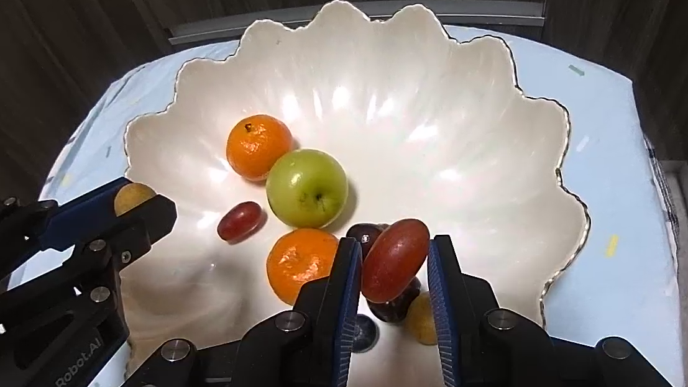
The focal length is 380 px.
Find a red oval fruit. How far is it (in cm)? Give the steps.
Position in the image: (396, 256)
Endpoints: (367, 299), (420, 220)
Size in pixels = √((420 − 367)² + (299 − 220)²) = 95 px
Actual size ≈ 3.1 cm
Depth = focal length × actual size ÷ size in pixels = 380 × 3.1 ÷ 95 = 12.4 cm
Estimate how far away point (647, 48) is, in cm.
46.6
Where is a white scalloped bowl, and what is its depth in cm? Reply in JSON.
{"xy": [431, 127], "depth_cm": 26.3}
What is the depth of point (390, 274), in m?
0.118
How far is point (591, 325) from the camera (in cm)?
18.0
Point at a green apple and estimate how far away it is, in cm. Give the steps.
Position in the image: (306, 181)
Endpoints: (266, 188), (347, 188)
Size in pixels = 347 − 266 = 81 px
Actual size ≈ 4.8 cm
Depth = focal length × actual size ÷ size in pixels = 380 × 4.8 ÷ 81 = 22.5 cm
